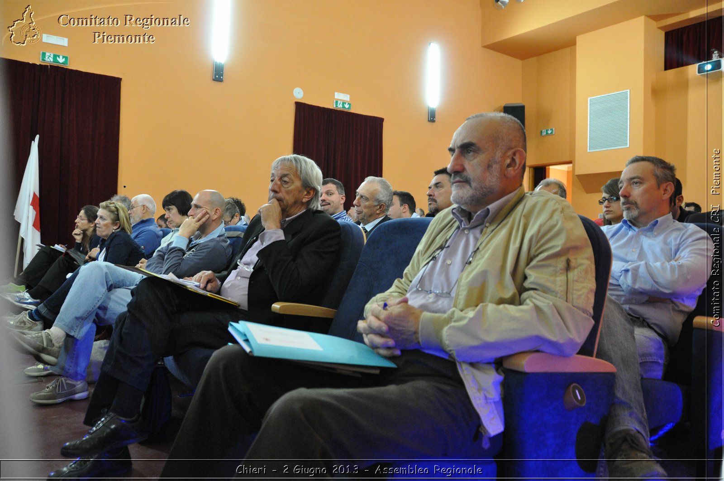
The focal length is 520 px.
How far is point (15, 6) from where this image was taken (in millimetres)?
5586

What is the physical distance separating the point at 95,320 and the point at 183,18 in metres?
5.28

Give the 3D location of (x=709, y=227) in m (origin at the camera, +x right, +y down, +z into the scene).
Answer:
(1.29, -0.05, 1.93)

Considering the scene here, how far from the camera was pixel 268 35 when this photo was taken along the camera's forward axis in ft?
24.4

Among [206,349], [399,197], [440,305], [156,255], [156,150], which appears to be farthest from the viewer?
[156,150]

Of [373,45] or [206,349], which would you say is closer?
[206,349]

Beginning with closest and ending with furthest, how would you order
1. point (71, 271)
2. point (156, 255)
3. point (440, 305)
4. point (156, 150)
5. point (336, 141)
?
point (440, 305), point (156, 255), point (71, 271), point (156, 150), point (336, 141)

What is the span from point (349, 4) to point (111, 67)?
3723 mm

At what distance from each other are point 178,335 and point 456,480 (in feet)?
3.90

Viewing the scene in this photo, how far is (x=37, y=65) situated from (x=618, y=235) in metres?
6.34

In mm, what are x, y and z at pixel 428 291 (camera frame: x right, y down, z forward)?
(182, 139, 1415)

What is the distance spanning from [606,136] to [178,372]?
832 centimetres

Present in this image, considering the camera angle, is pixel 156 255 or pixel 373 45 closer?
pixel 156 255

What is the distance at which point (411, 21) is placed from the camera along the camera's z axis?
29.0 feet

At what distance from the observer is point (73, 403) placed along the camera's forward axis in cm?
254

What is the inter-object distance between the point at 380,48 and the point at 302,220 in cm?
709

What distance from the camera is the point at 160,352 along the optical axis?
1842 mm

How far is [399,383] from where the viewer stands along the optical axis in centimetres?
124

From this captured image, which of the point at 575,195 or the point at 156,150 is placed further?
the point at 575,195

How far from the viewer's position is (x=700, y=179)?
7.55 metres

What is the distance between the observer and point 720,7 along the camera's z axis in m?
2.16

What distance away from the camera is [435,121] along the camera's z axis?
914 cm

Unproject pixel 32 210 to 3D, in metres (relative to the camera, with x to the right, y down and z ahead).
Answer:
(-3.56, -0.33, 5.60)
